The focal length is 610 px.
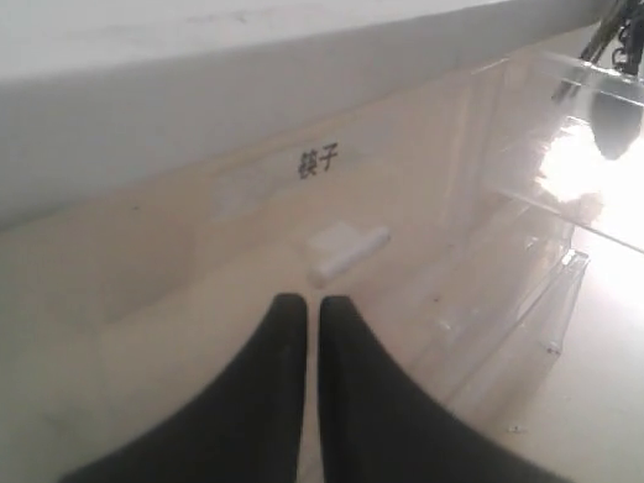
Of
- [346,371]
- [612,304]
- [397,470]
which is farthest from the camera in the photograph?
[612,304]

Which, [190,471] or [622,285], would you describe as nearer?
[190,471]

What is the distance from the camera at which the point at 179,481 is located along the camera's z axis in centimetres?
5.7

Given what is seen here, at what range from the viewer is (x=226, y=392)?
0.080 m

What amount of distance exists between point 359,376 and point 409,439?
1.8 cm

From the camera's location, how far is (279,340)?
0.095 meters

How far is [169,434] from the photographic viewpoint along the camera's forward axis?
6.9 cm

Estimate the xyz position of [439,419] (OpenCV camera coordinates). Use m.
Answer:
(0.013, 0.020, 0.070)

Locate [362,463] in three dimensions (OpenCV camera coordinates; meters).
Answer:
(0.004, 0.022, 0.062)

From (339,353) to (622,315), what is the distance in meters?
0.396

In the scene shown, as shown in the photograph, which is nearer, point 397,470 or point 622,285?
point 397,470

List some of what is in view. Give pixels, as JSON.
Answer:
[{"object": "keys", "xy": [623, 16]}, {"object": "white tab handle", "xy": [347, 253]}, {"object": "bold black-character label", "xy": [318, 162]}]

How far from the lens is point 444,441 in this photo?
0.066 metres

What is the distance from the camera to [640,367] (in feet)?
1.256

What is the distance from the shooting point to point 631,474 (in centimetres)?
31.6

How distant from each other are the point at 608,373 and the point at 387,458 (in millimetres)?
361

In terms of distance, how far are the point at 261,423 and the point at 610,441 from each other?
1.038ft

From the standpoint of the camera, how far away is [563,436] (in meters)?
0.332
